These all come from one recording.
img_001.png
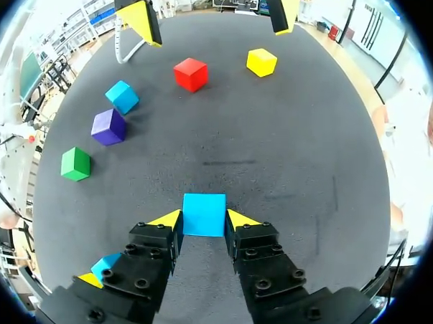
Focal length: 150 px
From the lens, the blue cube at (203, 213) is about 96 millimetres away.
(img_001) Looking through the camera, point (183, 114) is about 164 millimetres away.
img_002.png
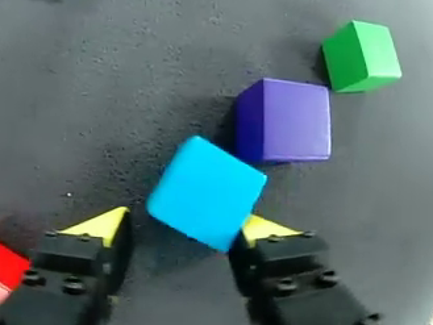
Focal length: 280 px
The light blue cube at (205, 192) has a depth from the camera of 88 millimetres.
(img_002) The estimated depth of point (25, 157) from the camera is 99 millimetres.
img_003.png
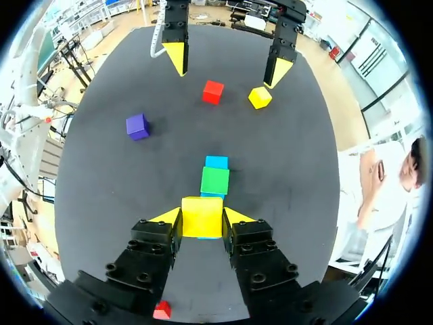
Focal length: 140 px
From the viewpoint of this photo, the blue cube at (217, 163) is 195 millimetres away.
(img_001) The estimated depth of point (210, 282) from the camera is 108 millimetres.
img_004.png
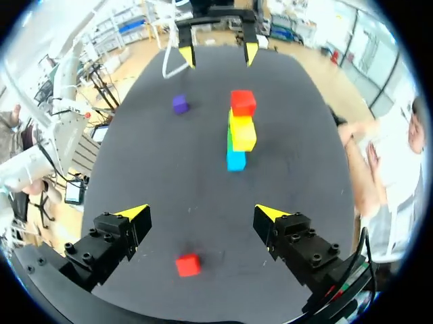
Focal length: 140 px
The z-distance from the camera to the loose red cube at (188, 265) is 170 millimetres.
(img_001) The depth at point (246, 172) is 143 millimetres.
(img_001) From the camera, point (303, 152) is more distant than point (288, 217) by 22 millimetres.
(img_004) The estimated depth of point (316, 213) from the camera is 211 millimetres.
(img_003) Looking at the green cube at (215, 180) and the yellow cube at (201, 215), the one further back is the green cube.
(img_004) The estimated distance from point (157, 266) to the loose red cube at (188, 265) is 74 millimetres.
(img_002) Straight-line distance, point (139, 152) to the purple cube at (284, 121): 60 millimetres.
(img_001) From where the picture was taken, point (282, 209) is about 131 millimetres away.
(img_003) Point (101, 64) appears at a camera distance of 275 millimetres.
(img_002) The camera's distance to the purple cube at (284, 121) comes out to 98 millimetres.
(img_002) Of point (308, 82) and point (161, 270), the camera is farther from point (308, 82).
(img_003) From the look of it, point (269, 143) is 244 millimetres from the camera.
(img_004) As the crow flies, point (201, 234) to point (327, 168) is 313 millimetres.
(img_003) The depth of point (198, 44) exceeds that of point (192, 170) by 82 millimetres.
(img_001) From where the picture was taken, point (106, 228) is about 120 millimetres away.
